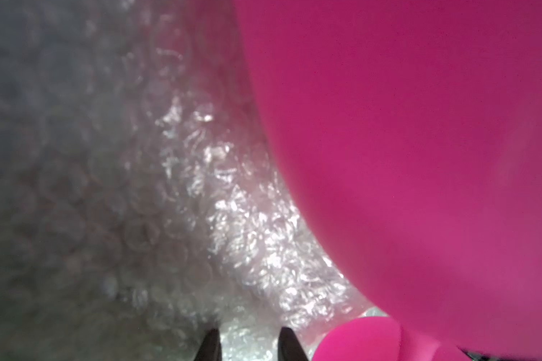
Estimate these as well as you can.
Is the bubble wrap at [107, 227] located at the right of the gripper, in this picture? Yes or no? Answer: no
